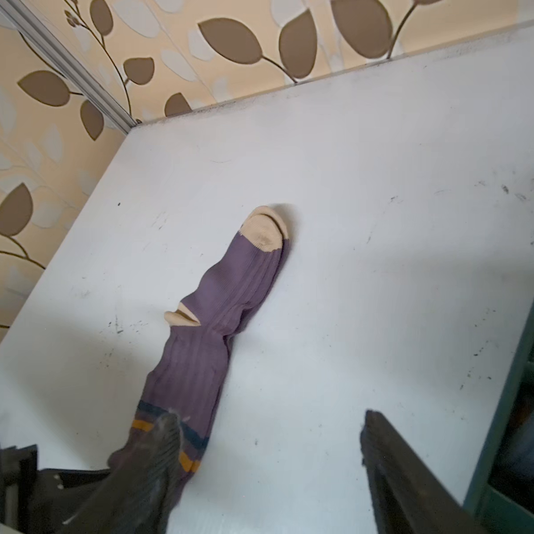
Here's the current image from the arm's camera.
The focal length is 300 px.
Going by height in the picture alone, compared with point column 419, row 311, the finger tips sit lower.
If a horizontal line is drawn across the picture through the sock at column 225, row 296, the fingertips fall below it.
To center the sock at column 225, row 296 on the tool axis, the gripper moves 5 cm to the left and 11 cm down.
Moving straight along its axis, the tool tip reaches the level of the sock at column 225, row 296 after 24 cm.
